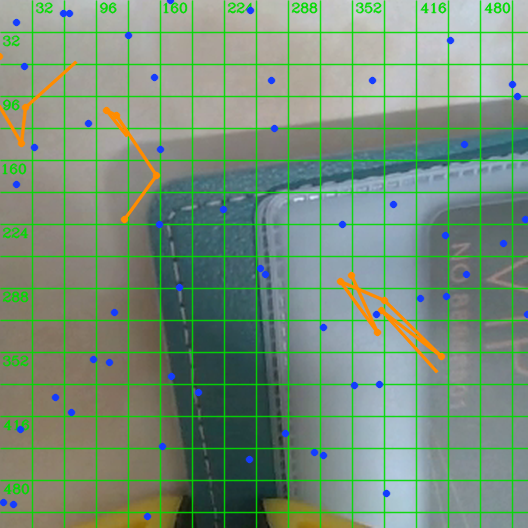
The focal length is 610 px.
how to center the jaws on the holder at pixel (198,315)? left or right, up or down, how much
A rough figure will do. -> left: 0 centimeters; up: 3 centimeters
